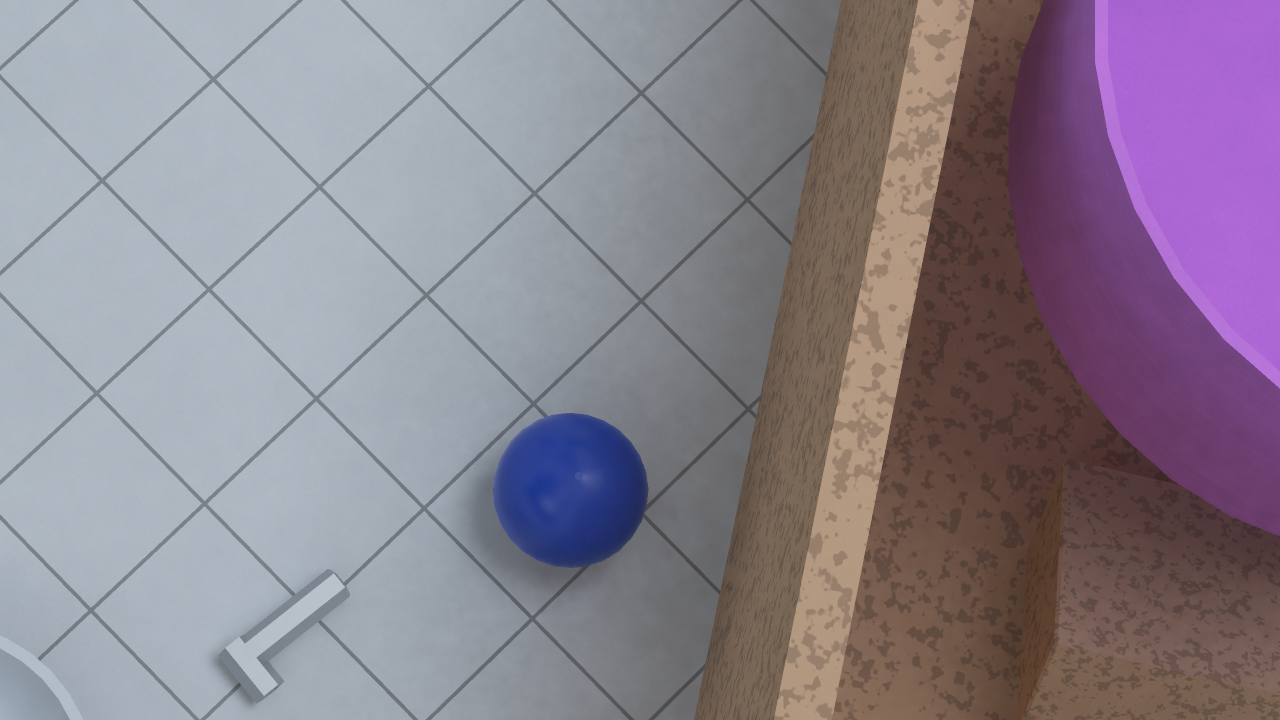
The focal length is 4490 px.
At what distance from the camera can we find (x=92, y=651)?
1.15m

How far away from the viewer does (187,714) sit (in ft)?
3.78

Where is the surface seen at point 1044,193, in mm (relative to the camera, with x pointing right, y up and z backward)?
(96, 40, -1067)

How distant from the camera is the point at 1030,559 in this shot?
3.854ft

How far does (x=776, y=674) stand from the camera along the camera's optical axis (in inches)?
39.77

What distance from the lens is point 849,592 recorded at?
1.00m

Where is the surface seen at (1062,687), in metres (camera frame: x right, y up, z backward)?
(0.106, -0.082, -1.123)

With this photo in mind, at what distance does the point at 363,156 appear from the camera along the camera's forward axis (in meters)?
1.19

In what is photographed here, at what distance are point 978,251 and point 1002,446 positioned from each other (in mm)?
53

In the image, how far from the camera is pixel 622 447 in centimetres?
114.5

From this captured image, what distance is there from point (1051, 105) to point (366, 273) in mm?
216

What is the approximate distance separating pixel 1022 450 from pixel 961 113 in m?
0.09

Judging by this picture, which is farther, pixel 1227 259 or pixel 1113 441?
pixel 1113 441

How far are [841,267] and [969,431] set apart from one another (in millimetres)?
134

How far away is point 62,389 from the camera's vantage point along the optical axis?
3.820 feet

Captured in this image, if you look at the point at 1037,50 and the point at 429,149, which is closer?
the point at 1037,50

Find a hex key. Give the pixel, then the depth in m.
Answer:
[280, 634], 1.150 m
